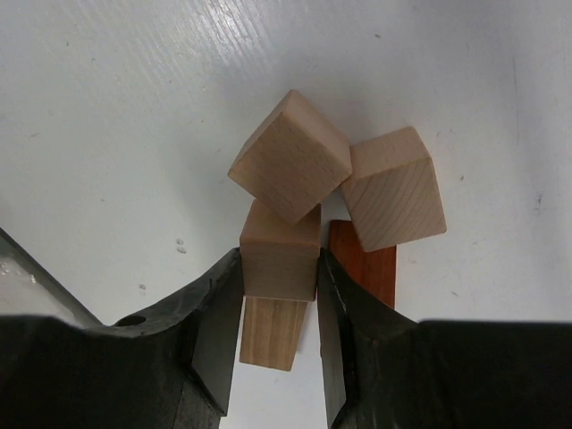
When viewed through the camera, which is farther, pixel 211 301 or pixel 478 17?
pixel 478 17

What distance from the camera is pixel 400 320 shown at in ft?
0.251

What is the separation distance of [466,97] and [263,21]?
7.5 cm

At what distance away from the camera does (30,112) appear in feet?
0.468

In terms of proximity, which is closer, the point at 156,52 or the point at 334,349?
the point at 334,349

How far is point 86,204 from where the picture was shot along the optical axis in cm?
16.5

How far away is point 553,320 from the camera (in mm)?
181

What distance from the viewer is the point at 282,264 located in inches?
5.21

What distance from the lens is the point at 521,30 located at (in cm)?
11.1

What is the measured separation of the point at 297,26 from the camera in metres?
0.117

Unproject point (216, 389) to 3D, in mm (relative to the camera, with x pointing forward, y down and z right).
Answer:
(96, 49, -21)

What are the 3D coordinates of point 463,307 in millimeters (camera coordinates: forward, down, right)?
(177, 48, 86)

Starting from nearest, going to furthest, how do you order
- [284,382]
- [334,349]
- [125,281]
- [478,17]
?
1. [334,349]
2. [478,17]
3. [125,281]
4. [284,382]

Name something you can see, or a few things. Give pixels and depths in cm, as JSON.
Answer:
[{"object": "reddish-brown brick", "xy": [365, 273], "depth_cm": 15.2}, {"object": "upright tan wood block", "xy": [277, 308], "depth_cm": 16.9}]

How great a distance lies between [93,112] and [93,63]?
0.064 ft

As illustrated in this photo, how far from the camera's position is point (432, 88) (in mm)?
123

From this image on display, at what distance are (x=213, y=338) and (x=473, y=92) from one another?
4.60 inches

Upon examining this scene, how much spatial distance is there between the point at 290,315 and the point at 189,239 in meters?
0.061
